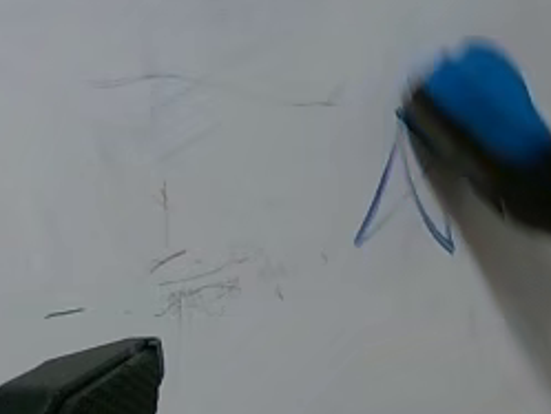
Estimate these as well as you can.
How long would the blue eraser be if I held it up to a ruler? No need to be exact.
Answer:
Approx. 32 mm.
